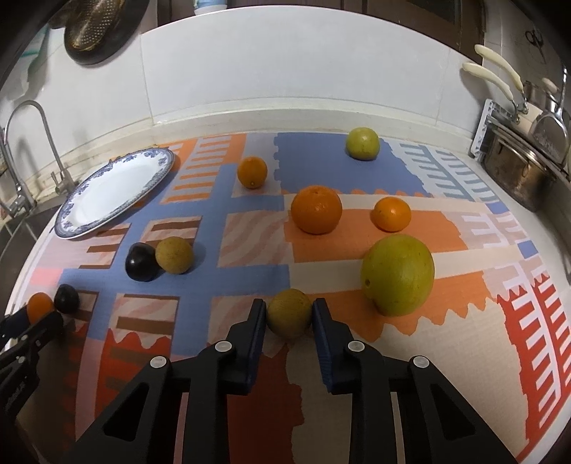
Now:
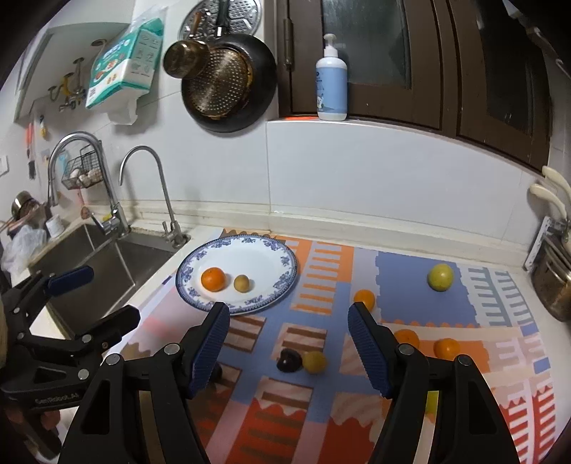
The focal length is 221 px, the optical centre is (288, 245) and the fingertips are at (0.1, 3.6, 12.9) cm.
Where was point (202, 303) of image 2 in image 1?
[71, 231]
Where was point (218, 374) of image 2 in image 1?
[76, 307]
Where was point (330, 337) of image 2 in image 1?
[205, 223]
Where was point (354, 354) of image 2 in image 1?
[240, 238]
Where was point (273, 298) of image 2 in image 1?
[138, 197]
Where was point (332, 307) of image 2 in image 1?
[211, 190]
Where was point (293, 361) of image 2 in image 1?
[147, 259]
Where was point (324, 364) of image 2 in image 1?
[192, 256]
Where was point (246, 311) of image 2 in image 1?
[107, 219]
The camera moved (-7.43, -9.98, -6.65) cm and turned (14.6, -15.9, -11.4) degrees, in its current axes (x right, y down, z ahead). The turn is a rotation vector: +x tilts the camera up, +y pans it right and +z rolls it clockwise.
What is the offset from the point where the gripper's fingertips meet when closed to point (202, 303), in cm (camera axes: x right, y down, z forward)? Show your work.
Same point in image 1: (71, 231)
Lens distortion: too large to triangulate
Depth by eye ≈ 30.5 cm
Right of the camera ≈ -13.0 cm
Down from the camera ≈ 8.8 cm
From the fingertips = (right, down, depth) − fingertips = (-13.0, 8.8, 30.5) − (0.1, 3.6, 12.9) = (-13.1, 5.2, 17.6) cm
Would closing now pinch that exact spot? no
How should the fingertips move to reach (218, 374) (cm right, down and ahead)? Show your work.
Same point in image 1: (76, 307)
Lens distortion: too large to triangulate
Depth by eye ≈ 21.5 cm
Right of the camera ≈ -8.2 cm
Down from the camera ≈ 15.0 cm
From the fingertips = (right, down, depth) − fingertips = (-8.2, 15.0, 21.5) − (0.1, 3.6, 12.9) = (-8.3, 11.4, 8.6) cm
Would closing now pinch that exact spot? no
